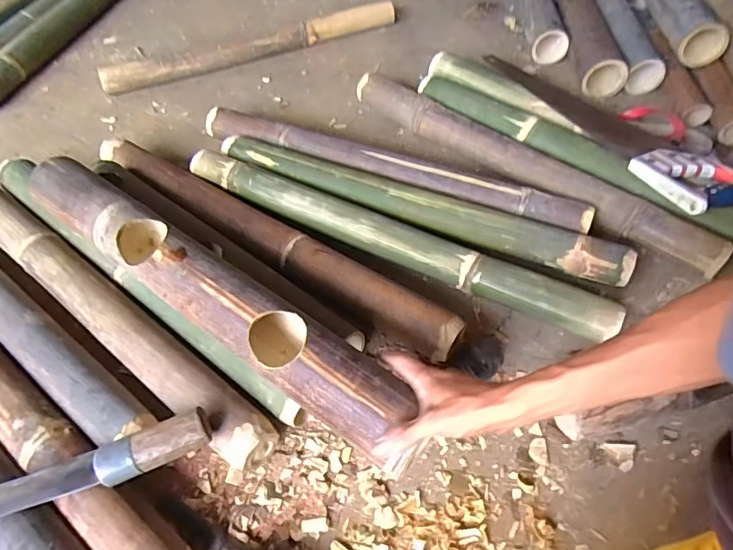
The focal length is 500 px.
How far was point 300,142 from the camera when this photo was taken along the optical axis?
0.82m

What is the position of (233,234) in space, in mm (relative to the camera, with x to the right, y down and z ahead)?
(-186, -56, 703)

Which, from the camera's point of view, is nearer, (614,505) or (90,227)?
(614,505)

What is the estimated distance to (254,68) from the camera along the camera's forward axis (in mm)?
1008

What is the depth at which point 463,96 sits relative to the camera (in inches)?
34.29

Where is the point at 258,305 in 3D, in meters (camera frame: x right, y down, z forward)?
(-0.111, 0.032, 0.520)

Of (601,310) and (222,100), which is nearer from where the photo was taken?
(601,310)

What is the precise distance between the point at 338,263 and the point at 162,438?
29.0 centimetres

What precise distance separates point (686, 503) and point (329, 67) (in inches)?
36.66

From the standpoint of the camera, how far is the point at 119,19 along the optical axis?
3.722 feet

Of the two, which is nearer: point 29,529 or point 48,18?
point 29,529

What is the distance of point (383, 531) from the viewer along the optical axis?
523mm

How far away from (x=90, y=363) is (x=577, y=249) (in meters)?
0.62

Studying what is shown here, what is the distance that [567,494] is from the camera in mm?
544

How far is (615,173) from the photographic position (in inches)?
28.99

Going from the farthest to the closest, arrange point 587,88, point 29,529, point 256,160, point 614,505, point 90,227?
1. point 587,88
2. point 256,160
3. point 90,227
4. point 614,505
5. point 29,529

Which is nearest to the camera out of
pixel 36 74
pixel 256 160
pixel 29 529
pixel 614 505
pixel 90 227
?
pixel 29 529

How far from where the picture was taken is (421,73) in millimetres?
1040

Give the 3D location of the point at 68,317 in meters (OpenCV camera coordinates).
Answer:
(-0.381, 0.055, 0.643)

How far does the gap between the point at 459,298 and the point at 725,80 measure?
64.0 centimetres

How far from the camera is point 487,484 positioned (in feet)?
1.81

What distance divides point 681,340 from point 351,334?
13.39 inches

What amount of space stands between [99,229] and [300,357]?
0.30 m
